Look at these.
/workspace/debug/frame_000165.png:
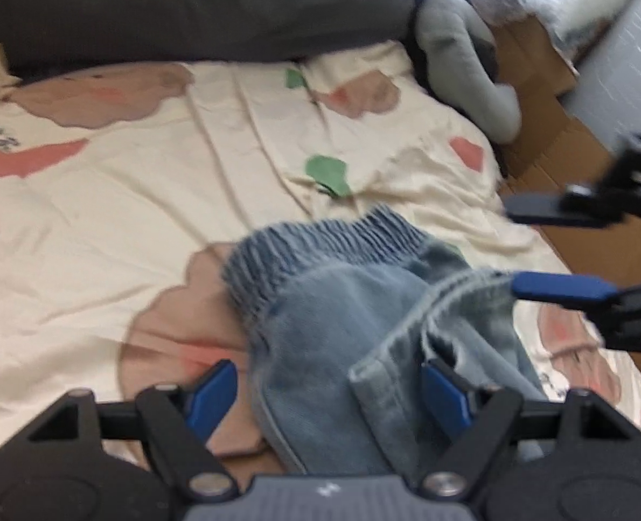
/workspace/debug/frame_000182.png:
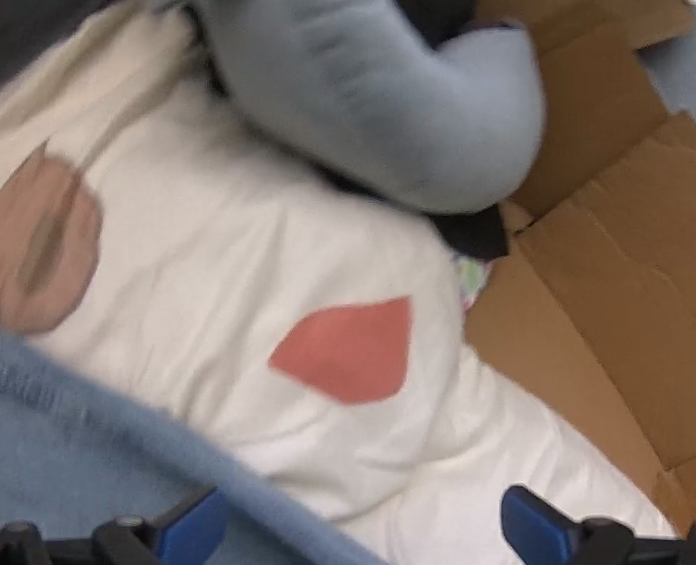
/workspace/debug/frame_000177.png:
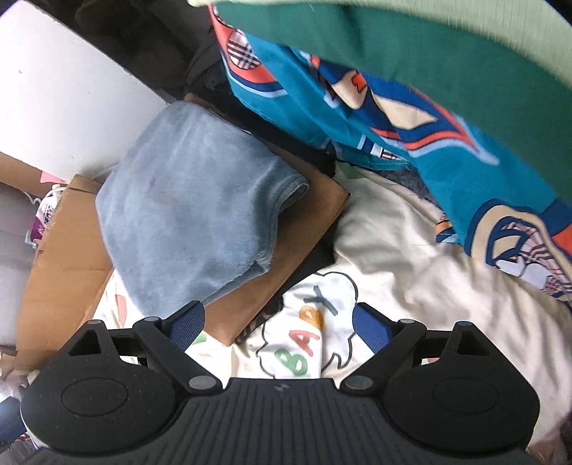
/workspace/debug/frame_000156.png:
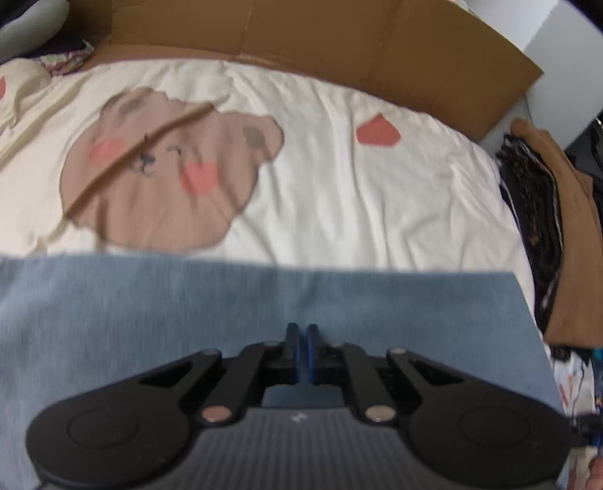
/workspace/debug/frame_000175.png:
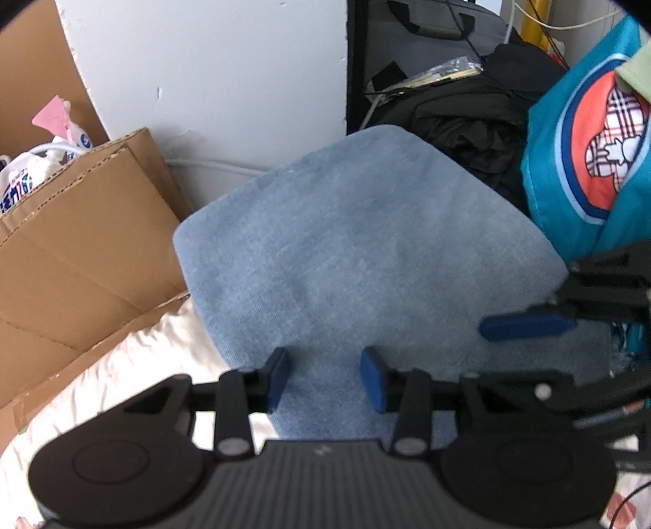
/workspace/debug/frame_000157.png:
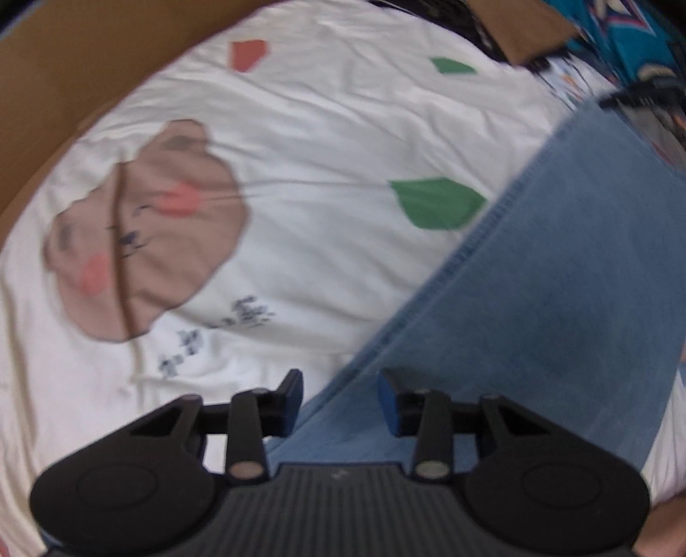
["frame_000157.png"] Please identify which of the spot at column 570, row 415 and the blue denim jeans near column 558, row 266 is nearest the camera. spot at column 570, row 415
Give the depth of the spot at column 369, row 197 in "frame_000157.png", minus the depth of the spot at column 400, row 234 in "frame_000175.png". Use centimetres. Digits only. 3.2
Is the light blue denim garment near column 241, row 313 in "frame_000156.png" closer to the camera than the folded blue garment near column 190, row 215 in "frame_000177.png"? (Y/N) Y.
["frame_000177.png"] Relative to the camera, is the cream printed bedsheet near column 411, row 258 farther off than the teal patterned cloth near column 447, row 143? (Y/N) Y.
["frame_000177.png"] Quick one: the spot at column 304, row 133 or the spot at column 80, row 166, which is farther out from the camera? spot at column 80, row 166
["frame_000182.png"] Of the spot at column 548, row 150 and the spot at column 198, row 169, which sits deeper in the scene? spot at column 548, row 150
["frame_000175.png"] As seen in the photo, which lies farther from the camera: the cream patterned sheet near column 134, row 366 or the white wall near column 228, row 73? cream patterned sheet
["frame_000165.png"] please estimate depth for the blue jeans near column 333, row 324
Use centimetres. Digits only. 20.5
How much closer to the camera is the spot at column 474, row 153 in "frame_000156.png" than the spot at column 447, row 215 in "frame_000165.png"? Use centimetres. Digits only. 13.7
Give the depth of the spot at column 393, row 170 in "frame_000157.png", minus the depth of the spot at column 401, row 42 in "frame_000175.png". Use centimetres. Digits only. -16.5
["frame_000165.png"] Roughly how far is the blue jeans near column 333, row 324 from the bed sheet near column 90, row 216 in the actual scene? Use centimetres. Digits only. 18.8
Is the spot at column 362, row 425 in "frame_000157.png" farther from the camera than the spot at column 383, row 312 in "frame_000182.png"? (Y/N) N.
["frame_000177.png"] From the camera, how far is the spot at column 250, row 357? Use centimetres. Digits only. 34.5
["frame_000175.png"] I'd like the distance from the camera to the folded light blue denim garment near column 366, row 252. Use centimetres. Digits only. 17.7
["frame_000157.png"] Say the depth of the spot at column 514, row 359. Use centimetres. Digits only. 17.3
